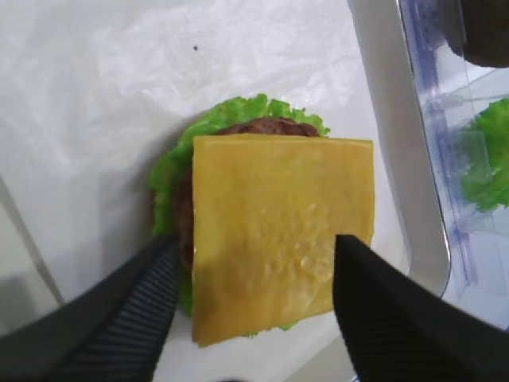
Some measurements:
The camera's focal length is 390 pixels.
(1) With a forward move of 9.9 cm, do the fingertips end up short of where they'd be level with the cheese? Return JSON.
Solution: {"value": false}
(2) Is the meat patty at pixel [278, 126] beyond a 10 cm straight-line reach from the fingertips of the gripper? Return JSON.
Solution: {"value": false}
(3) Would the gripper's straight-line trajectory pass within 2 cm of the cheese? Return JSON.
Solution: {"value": true}
